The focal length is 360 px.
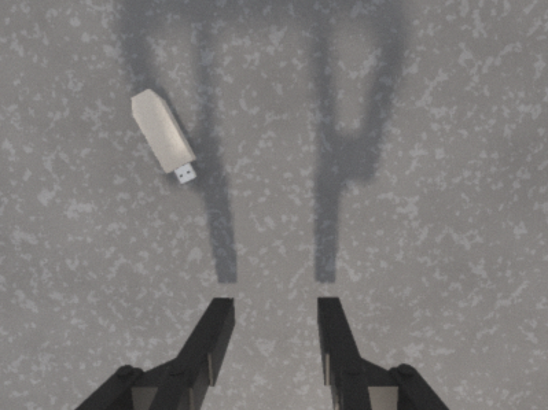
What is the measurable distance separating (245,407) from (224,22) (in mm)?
182

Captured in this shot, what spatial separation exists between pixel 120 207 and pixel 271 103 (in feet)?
0.271

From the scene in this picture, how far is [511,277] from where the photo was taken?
0.159 metres

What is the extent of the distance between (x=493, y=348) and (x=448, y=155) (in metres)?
0.098

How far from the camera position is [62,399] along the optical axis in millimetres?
187

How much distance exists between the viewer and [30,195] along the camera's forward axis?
0.549 ft

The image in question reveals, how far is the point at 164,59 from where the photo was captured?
15.2 cm

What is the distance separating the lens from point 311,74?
5.88 inches

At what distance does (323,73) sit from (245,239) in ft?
0.262

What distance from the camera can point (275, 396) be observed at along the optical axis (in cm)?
17.8

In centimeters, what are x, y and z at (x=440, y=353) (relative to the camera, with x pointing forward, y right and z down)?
(16.8, 8.2, 7.3)

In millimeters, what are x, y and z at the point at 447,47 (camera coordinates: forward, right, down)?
(144, 71, -64)

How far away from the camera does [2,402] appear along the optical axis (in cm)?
18.9

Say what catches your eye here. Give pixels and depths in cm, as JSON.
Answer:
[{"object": "plug", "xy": [164, 135], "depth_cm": 15.2}]

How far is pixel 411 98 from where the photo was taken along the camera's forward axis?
0.148m
